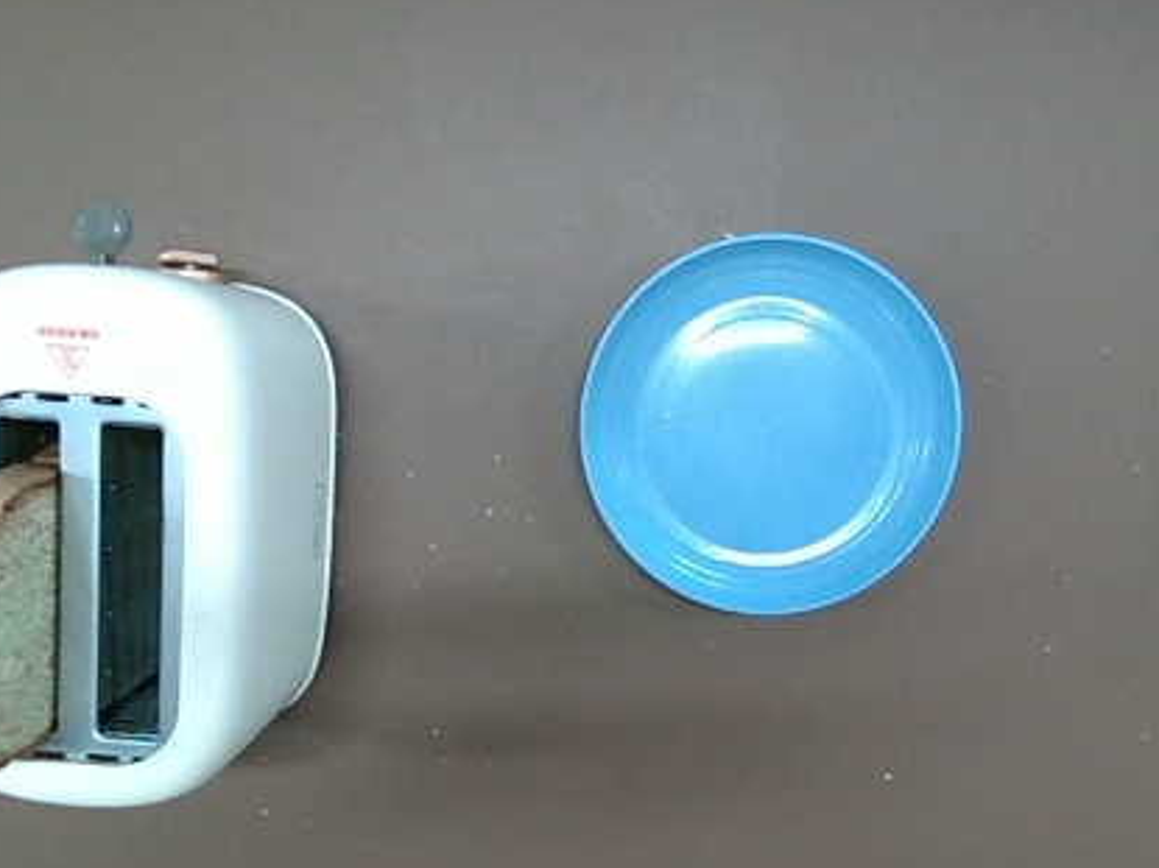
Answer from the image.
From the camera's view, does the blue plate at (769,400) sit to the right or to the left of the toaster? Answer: right
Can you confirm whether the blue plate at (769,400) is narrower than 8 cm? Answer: no
